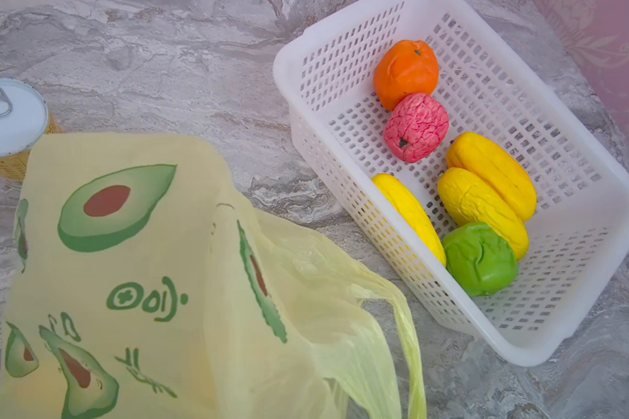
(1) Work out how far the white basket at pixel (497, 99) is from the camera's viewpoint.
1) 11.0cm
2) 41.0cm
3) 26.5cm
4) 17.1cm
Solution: 2) 41.0cm
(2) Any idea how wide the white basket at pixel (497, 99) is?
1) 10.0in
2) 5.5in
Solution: 1) 10.0in
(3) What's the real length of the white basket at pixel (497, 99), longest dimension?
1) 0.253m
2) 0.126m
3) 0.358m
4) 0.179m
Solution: 3) 0.358m
